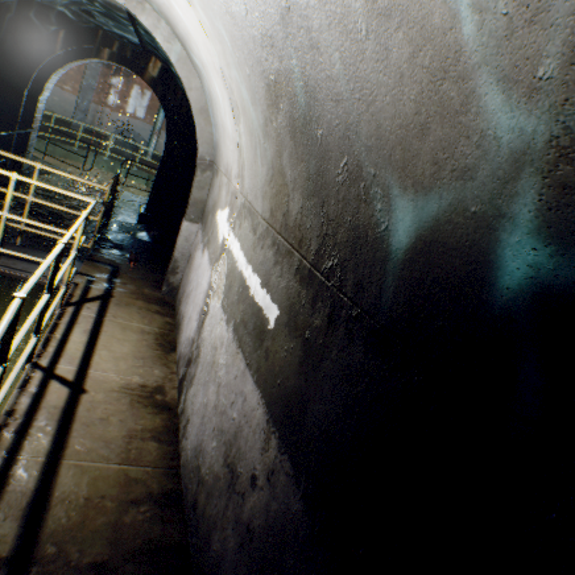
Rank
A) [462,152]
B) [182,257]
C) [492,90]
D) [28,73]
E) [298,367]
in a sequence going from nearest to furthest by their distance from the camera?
[492,90] → [462,152] → [298,367] → [182,257] → [28,73]

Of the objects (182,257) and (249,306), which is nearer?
(249,306)

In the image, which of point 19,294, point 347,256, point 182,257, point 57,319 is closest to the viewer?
point 347,256

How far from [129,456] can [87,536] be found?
77cm

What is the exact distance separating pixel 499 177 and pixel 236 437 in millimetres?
2283

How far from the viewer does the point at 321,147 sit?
1.90 meters

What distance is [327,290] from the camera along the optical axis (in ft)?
6.54

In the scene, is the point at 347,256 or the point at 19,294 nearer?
the point at 347,256

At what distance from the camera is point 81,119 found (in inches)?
963

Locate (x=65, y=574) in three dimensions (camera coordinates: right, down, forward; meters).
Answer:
(-1.28, 1.68, 2.62)

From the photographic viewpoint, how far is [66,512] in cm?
298

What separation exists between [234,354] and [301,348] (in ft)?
3.58

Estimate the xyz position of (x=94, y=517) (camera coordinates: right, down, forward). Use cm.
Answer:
(-129, 156, 301)

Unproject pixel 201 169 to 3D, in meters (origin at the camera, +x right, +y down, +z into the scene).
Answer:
(-1.24, -1.75, 6.39)

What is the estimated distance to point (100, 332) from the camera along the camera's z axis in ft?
17.1

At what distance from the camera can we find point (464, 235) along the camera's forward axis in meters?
1.24

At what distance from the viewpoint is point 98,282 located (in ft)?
21.3

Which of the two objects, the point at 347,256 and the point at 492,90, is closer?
the point at 492,90

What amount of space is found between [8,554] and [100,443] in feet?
3.46

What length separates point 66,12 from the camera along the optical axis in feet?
33.1

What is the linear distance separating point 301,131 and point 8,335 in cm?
228

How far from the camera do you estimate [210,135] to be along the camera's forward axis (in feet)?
20.5

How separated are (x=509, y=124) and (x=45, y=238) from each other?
1082 centimetres
